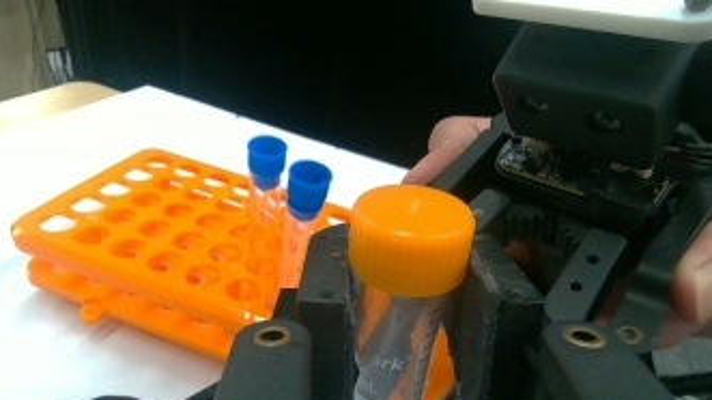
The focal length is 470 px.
### teleop here, will the blue cap near (265, 145) fit between the pads at 3.4 centimeters open?
Yes.

### So how far away from us is the blue cap near (265, 145) in this picture?
I'd estimate 19.7 centimeters.

### Please tell me how long the blue cap near (265, 145) is.
Probably 2.2 centimeters.

### What's the depth to the orange-capped tube near (411, 220)?
That's 8.7 centimeters.

